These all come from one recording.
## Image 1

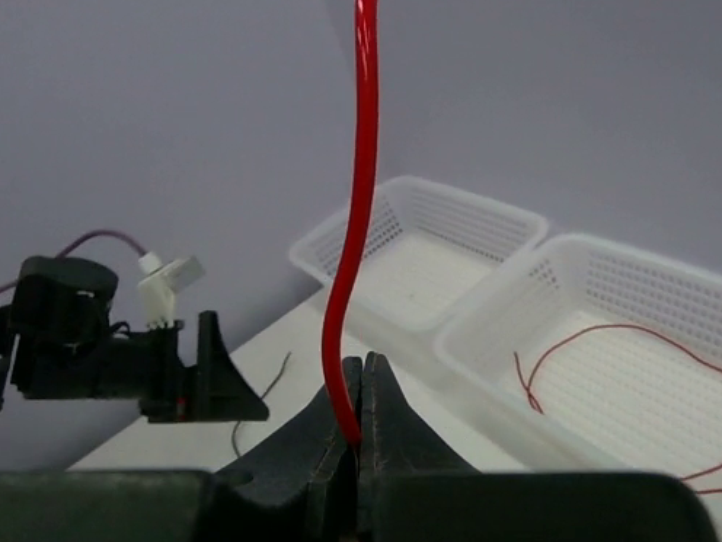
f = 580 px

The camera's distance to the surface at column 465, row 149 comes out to 836 mm.
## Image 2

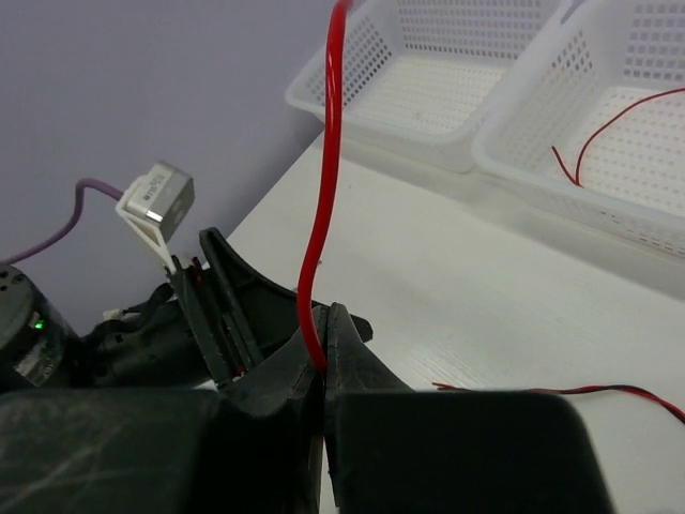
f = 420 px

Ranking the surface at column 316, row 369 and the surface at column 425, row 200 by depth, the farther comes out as the surface at column 425, row 200.
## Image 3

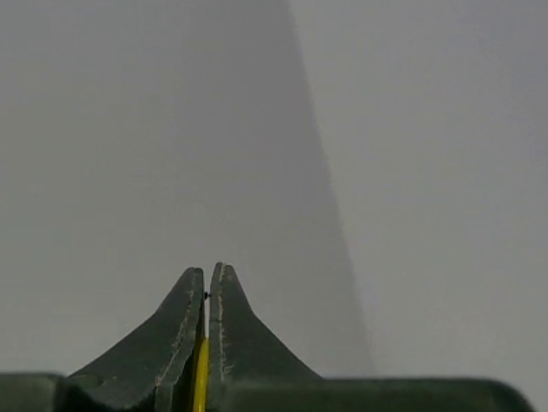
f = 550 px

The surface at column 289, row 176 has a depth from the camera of 668 mm.
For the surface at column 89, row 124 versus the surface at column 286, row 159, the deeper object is the surface at column 286, row 159.
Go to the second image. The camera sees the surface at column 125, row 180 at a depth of 620 mm.
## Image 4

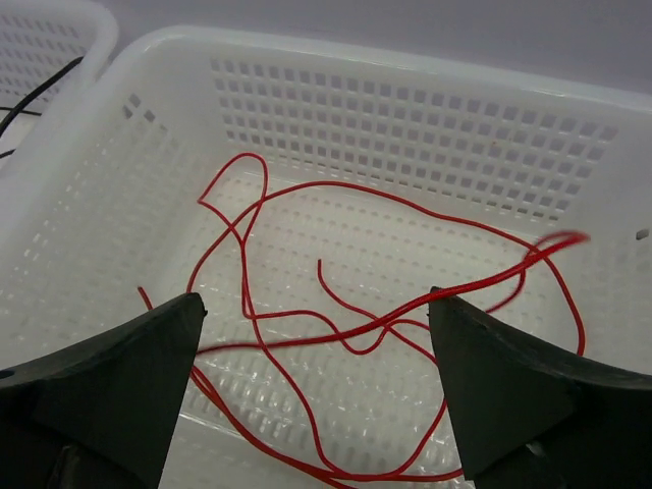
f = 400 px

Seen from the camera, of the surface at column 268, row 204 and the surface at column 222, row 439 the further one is the surface at column 268, row 204.
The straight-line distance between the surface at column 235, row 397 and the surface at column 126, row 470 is 166 mm.
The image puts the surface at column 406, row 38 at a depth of 226 mm.
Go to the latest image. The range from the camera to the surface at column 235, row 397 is 253 mm.
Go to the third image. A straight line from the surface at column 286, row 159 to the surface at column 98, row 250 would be 245 mm long.
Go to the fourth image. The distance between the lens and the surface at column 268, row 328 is 271 mm.
